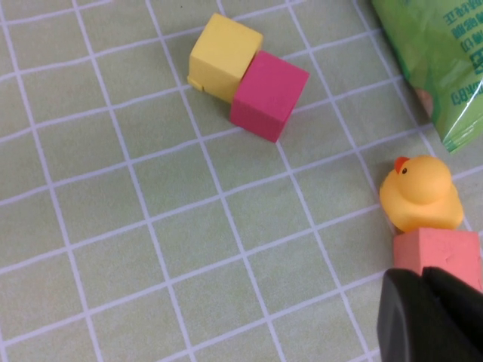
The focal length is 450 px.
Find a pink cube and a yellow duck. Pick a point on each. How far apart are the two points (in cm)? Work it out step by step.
Pink cube: at (269, 92), depth ≈ 28.3 cm
Yellow duck: at (418, 192), depth ≈ 27.2 cm
Offset in the image plane ≈ 10.7 cm
Depth offset = 28.3 − 27.2 = 1.1 cm
Straight-line distance = √(offset in the image plane² + depth offset²) = √(10.7² + 1.1²) = 10.8 cm
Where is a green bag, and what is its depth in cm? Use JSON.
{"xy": [435, 35], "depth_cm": 29.9}
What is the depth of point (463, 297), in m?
0.095
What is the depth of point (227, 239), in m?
0.291
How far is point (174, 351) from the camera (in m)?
0.269
